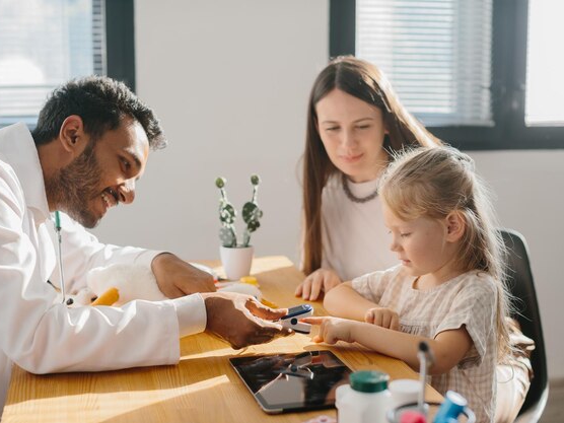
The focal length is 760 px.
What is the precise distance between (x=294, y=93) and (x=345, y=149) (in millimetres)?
877

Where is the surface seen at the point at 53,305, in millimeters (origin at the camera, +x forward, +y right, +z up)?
(1285, -386, -159)

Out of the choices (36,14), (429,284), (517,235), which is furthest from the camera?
(36,14)

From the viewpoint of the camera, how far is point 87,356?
1.24 meters

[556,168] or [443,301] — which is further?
[556,168]

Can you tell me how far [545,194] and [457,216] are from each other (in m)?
1.83

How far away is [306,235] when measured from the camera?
2.18 meters

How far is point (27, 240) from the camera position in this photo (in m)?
1.32

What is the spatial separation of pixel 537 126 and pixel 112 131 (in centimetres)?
206

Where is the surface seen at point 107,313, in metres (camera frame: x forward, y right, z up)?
(1.31, -0.30, -0.18)

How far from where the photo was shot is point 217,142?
2.84 m

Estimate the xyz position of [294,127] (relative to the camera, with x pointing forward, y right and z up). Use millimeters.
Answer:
(2899, 48, 320)

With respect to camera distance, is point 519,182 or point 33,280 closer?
point 33,280

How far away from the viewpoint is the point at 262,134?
2874mm

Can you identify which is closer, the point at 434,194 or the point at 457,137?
the point at 434,194

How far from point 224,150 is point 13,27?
34.3 inches

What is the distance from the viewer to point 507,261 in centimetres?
186

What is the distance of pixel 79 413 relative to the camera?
1090 mm

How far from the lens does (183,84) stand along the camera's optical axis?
2.78 metres

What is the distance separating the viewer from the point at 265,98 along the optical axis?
9.38ft

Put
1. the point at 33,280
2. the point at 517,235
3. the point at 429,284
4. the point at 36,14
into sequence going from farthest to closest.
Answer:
1. the point at 36,14
2. the point at 517,235
3. the point at 429,284
4. the point at 33,280

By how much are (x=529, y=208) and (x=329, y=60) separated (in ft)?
3.37

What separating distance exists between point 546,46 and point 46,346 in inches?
100
